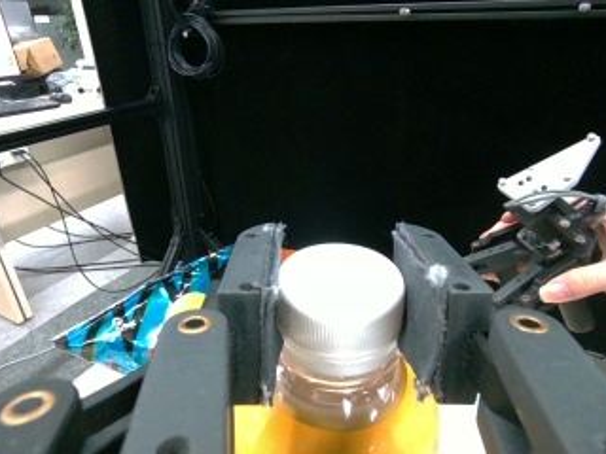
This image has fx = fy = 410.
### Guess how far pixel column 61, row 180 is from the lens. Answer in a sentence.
Pixel column 61, row 180 is at a depth of 1.52 metres.

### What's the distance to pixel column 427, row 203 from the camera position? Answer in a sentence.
The estimated depth of pixel column 427, row 203 from the camera is 1.20 metres.

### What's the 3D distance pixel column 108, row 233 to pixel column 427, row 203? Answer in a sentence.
Going straight from pixel column 108, row 233 to pixel column 427, row 203 covers 1.57 metres.

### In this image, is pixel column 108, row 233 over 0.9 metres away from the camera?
Yes.

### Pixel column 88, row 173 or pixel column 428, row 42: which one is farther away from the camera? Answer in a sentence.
Of pixel column 88, row 173 and pixel column 428, row 42, the one with the larger depth is pixel column 88, row 173.

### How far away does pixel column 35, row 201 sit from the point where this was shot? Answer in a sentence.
The range from the camera to pixel column 35, row 201 is 1.45 metres.

